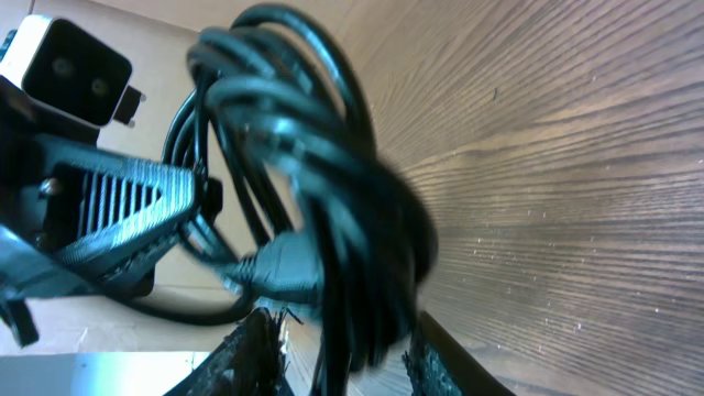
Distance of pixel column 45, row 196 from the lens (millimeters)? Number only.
138
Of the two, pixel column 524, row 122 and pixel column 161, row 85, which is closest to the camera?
pixel column 524, row 122
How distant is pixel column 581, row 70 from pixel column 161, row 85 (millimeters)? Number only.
879
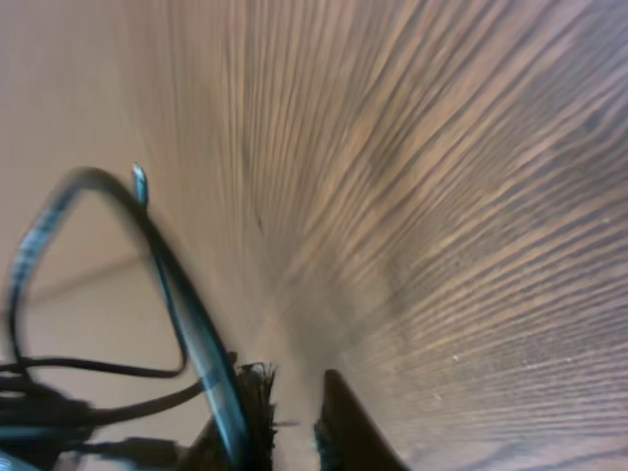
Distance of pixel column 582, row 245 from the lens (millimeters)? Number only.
135
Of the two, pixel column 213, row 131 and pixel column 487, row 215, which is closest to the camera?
pixel column 487, row 215
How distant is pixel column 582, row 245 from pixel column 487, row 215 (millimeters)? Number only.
34
